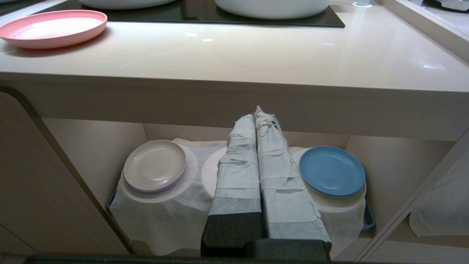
Work out how far the blue plate at (331, 171) is from the cream plate at (154, 166).

Just about 55.7cm.

Looking at the cream plate at (154, 166), how wide is it?

19.0cm, roughly.

